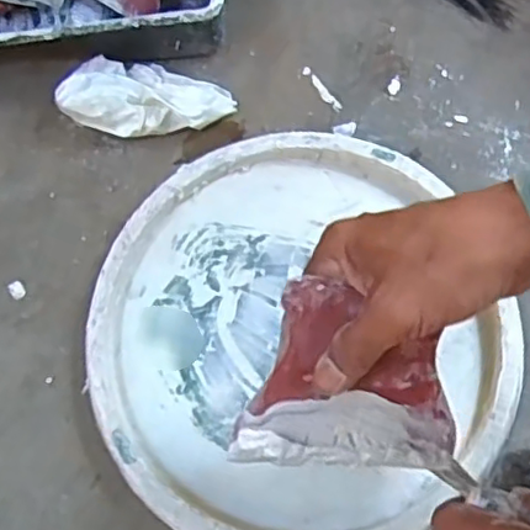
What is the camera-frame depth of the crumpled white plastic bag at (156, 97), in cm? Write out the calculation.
Edge pixels: (56, 86), (235, 113)
Actual size parallel to the image plane ≈ 14.5 cm
Size in the image = sqrt((235 - 56)^2 + (113 - 86)^2) = 181 px
Focal length ≈ 750 px
Distance from the camera = focal length * actual size / size in the image = 750 * 14.5 / 181 = 60.1 cm
